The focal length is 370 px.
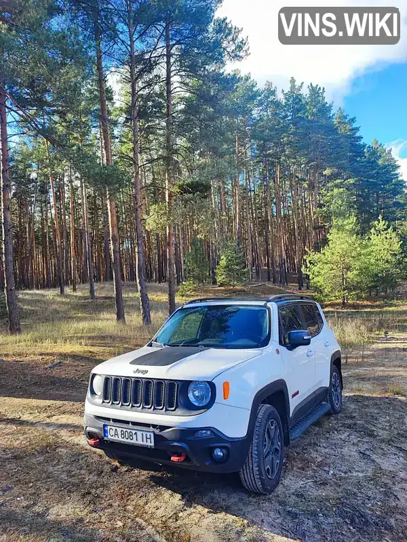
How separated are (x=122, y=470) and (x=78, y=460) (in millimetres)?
609

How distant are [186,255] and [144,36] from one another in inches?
604

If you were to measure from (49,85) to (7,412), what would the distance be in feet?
29.0

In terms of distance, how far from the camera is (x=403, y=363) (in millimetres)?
9188

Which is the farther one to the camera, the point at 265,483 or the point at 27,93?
the point at 27,93

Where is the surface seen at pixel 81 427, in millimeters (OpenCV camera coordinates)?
(-1720, 2206, 5191)

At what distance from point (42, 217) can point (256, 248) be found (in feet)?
87.6

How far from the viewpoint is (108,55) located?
16016 millimetres

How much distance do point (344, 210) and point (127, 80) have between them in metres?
25.2

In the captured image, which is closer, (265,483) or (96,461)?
(265,483)

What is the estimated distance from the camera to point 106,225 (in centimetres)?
3089

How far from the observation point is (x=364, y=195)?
4684 cm

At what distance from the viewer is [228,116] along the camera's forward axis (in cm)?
1844

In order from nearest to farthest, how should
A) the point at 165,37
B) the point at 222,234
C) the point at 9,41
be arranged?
the point at 9,41 → the point at 165,37 → the point at 222,234

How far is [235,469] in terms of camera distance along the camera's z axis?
10.1ft

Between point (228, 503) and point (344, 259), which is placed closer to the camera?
point (228, 503)

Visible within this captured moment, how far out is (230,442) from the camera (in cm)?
306

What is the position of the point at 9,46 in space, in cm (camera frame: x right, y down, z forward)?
(-493, -571, 938)

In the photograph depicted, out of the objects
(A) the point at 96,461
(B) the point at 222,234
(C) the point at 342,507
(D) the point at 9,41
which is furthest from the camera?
(B) the point at 222,234

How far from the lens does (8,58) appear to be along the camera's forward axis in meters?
9.62

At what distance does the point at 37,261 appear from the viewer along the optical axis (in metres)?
45.1

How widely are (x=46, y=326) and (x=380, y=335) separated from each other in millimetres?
13147

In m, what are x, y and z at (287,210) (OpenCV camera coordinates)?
(11.29, -8.12, 49.41)
